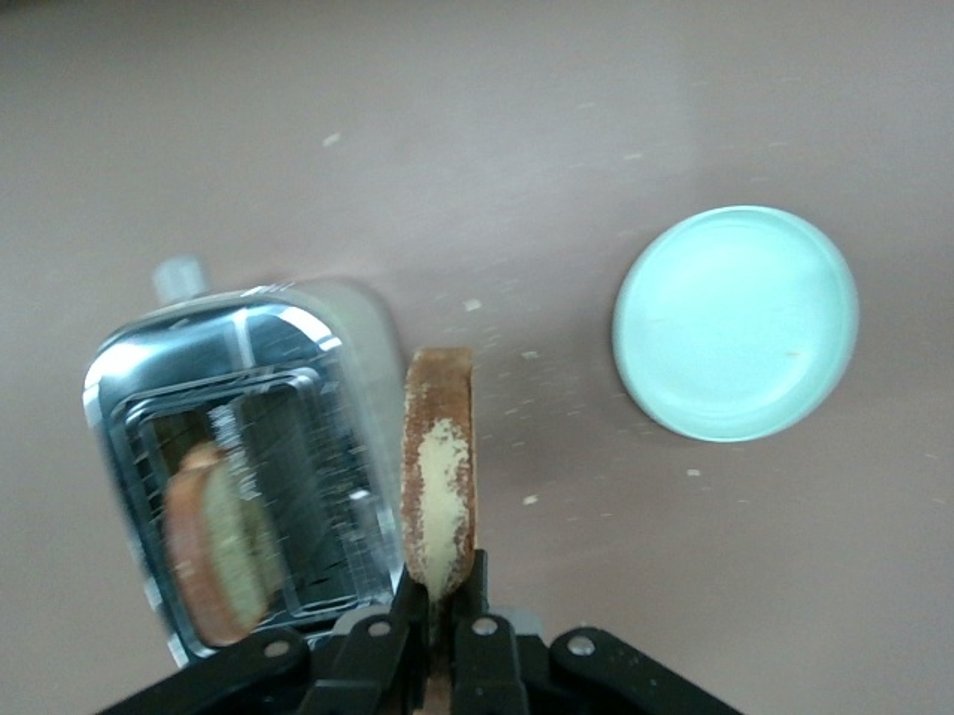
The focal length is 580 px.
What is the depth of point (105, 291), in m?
0.49
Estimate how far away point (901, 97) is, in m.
0.47
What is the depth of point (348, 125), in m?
0.47
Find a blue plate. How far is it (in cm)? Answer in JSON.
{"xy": [737, 316], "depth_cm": 49.5}
